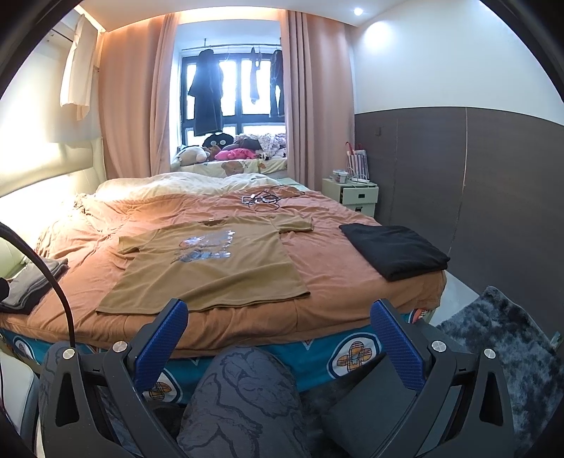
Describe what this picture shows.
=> A wide-angle view of a bedroom shows a tan short-sleeved shirt spread out on a large bed, with a folded black item near the bed's edge, clothes hanging by a window, and a gripper's two blue-padded fingers in the foreground.
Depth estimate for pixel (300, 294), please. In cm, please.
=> 37.1 centimetres.
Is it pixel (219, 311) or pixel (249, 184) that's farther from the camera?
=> Pixel (249, 184).
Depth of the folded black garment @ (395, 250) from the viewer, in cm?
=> 48.0 centimetres.
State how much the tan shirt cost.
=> I can't tell the shirt's price from a photo.
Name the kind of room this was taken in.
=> A bedroom
